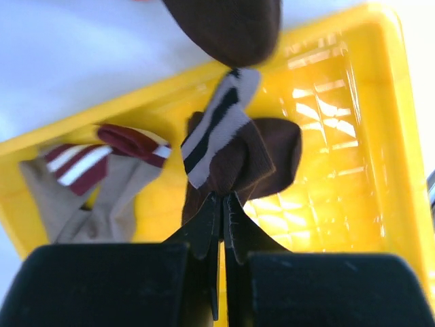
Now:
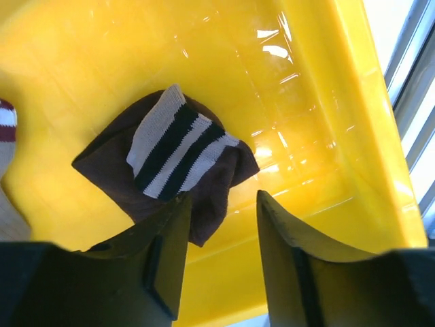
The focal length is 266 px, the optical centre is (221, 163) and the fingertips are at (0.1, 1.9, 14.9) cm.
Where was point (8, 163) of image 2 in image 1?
[146, 185]
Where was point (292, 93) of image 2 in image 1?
[358, 180]
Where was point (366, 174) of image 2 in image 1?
[405, 249]
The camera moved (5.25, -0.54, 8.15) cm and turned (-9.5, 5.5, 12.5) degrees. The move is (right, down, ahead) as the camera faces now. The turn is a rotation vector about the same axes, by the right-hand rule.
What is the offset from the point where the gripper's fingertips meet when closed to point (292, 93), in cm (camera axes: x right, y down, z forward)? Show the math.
In image 1: (358, 180)
Lens distortion: small, but the parallax is too slight for a reliable depth
Depth: about 16.9 cm
Right of the camera = (x - centre x) * depth / focal length = (292 - 221) * 16.9 / 266 = 4.5 cm
Down from the camera = (y - centre y) * depth / focal length = (93 - 163) * 16.9 / 266 = -4.4 cm
From the fingertips = (right, down, depth) - fingertips = (4.5, -4.4, 16.9) - (0.1, 1.9, 14.9) = (4.4, -6.3, 2.0) cm
Between the fingers? no
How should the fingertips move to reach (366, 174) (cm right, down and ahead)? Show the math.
In image 1: (405, 249)
Lens distortion: small
Without the rotation = (405, 249) rotated by (9.5, -5.5, -12.5) degrees = (374, 164)
Shift in y = 164 - 174 = -10 px
Pixels from centre = 164 - 163 = 1 px
Depth = (focal length * move down - pixels from centre * move ahead) / shift = (266 * (-0.54) - 1 * 8.15) / (-10) = (-143.64 - 8.15) / (-10) = -151.79 / (-10) = 15.2 cm
Right of the camera = (x - centre x) * depth / focal length = (366 - 221) * 15.2 / 266 = 8.3 cm
Down from the camera = (y - centre y) * depth / focal length = (174 - 163) * 15.2 / 266 = 0.6 cm
From the fingertips = (right, down, depth) - fingertips = (8.3, 0.6, 15.2) - (0.1, 1.9, 14.9) = (8.2, -1.3, 0.3) cm
Between the fingers? no
